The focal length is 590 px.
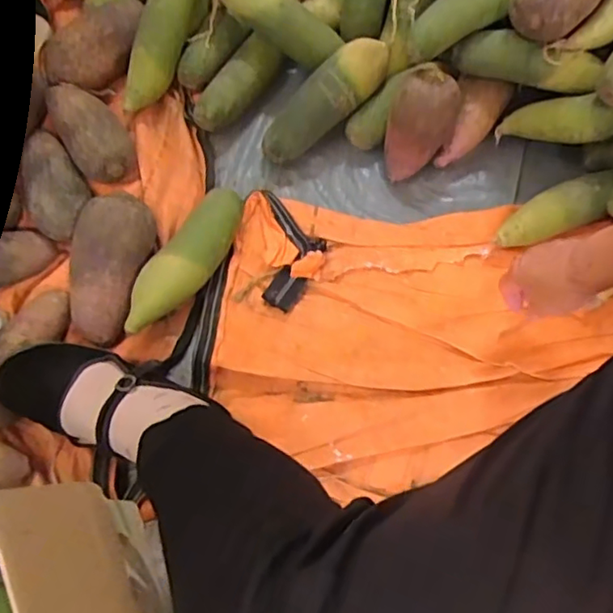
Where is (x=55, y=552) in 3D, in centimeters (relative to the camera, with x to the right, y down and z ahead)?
(-11.8, 11.6, 27.6)

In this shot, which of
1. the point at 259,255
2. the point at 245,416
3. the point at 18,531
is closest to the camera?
the point at 18,531

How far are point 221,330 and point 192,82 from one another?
1.107 ft

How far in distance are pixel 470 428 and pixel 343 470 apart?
143 millimetres

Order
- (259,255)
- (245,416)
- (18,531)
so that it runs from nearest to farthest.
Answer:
(18,531), (245,416), (259,255)

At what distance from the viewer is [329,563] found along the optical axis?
24.3 cm

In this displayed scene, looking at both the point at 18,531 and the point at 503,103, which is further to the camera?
the point at 503,103

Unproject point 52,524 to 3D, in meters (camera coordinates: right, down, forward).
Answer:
(-0.123, 0.105, 0.283)

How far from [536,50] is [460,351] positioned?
1.135 feet

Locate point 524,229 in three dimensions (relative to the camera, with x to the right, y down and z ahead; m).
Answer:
(0.250, -0.089, 0.674)

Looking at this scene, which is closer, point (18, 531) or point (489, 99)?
point (18, 531)

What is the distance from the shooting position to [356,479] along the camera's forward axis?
0.617m

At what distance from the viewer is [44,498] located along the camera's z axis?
28.9 centimetres

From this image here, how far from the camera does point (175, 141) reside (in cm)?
74.7

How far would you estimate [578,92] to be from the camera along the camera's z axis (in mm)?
680

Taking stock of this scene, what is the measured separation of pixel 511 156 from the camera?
2.446 ft

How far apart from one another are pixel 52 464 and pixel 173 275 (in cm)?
23.5

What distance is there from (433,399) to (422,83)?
1.148 feet

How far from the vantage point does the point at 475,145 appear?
0.719m

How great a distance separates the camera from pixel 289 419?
62.9 centimetres

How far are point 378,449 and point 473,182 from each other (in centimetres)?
35.2

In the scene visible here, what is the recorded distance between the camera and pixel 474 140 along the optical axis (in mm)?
714

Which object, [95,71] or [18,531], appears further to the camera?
[95,71]
